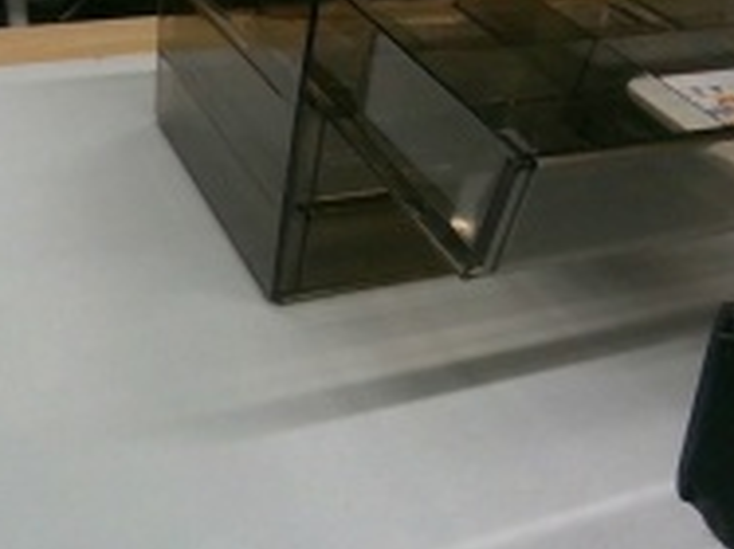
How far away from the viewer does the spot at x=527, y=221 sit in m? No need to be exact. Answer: Estimated at 0.19 meters.
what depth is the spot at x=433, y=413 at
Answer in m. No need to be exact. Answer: Roughly 0.25 meters.
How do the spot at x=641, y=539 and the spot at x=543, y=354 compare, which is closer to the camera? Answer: That would be the spot at x=641, y=539.
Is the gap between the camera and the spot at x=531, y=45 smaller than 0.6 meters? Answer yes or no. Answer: yes
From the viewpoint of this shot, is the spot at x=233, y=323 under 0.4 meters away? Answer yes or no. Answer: yes
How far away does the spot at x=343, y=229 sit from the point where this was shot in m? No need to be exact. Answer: Its depth is about 0.27 meters.
